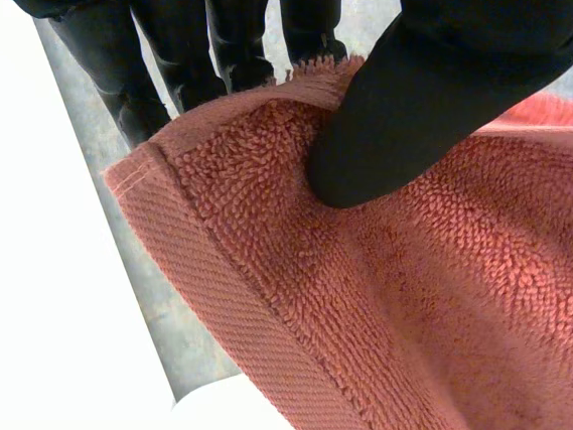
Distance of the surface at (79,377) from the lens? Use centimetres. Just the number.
46.0
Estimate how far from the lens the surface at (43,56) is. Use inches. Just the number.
24.0
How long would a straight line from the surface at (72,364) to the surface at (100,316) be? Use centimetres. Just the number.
8.9
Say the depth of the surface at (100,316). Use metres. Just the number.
0.538
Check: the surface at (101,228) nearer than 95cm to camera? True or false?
True
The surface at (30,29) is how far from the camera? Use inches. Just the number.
23.7
